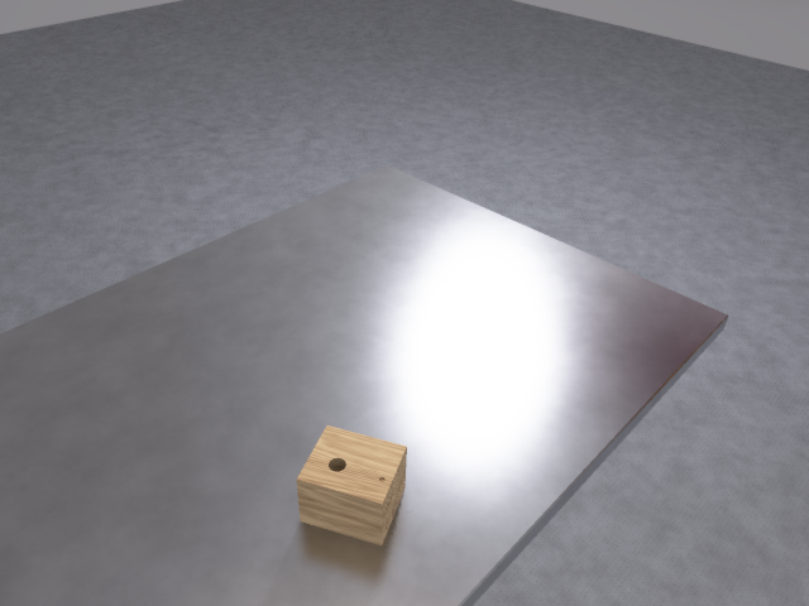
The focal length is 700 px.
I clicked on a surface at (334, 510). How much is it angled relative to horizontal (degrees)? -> 90
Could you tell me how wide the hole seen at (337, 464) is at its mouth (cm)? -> 1.8
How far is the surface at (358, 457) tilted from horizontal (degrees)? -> 0
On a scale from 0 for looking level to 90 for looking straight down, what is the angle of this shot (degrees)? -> 37
